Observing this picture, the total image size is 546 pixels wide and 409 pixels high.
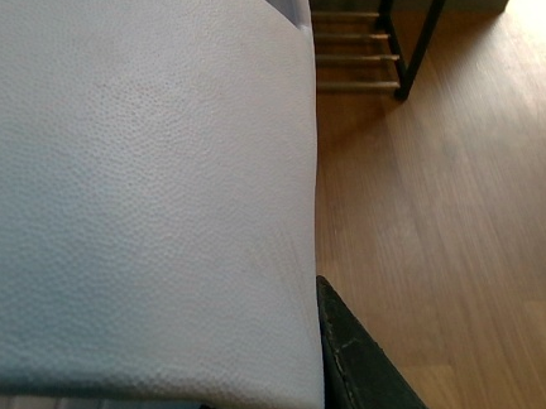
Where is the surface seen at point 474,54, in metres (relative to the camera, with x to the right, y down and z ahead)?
(0.356, -0.266, 0.888)

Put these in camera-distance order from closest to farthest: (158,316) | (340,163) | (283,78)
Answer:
1. (158,316)
2. (283,78)
3. (340,163)

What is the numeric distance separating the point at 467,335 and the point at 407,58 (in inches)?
18.64

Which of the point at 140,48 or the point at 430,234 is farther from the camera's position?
the point at 430,234

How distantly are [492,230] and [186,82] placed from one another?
26.95 inches

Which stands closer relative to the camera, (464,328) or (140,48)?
(140,48)

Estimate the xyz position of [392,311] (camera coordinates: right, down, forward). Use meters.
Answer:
(0.139, 0.124, 0.599)

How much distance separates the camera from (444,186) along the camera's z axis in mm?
710

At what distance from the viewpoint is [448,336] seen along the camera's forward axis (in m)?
0.590

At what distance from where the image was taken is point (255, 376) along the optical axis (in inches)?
2.44

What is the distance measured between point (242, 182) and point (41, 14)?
0.033 meters

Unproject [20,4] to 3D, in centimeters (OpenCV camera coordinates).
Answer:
(-3.2, -2.5, 6.1)

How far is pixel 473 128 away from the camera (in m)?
0.780

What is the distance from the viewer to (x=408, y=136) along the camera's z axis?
2.488 ft

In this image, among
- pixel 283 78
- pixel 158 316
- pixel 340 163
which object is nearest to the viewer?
pixel 158 316

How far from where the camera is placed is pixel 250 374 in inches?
2.41

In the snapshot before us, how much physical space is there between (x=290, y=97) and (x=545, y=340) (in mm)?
629

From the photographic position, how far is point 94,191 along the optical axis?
55 millimetres

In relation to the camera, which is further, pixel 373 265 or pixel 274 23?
pixel 373 265

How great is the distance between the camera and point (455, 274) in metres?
0.634

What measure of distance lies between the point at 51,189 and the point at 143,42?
23 mm

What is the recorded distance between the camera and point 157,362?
0.054 meters

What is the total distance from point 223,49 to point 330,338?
4.5 cm
